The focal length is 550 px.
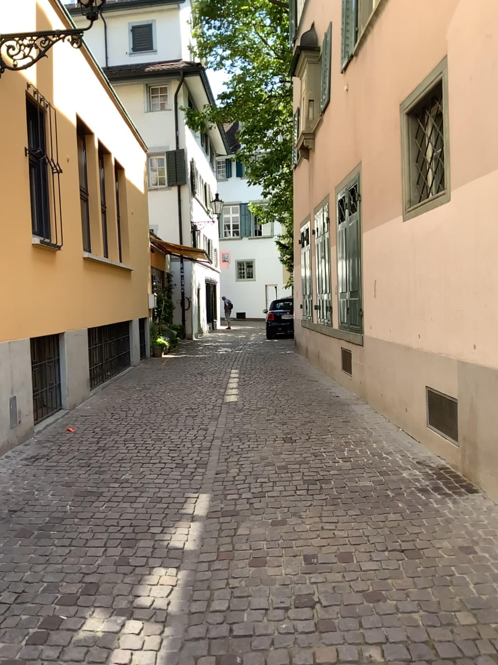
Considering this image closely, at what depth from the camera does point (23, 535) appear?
11.1 feet

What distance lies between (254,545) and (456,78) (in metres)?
3.51

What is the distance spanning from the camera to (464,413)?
164 inches

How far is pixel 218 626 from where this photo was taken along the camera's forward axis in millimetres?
2484

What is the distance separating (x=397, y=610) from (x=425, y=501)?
1.32 meters

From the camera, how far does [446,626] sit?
237cm

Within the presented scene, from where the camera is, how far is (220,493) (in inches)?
160

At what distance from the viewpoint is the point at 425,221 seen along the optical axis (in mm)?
4734

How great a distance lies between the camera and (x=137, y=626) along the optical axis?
250 cm

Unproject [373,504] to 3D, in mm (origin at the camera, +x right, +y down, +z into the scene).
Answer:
(835, 1171, 3725)

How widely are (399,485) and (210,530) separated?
4.79 ft

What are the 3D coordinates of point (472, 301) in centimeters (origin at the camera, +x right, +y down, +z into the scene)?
(160, -21, 397)

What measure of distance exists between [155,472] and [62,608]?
1916 mm

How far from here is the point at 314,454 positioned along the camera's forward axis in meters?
4.89

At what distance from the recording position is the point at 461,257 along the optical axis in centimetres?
411

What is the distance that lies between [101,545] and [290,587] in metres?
1.20

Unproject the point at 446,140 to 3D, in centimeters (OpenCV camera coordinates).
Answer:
(150, -146, 423)
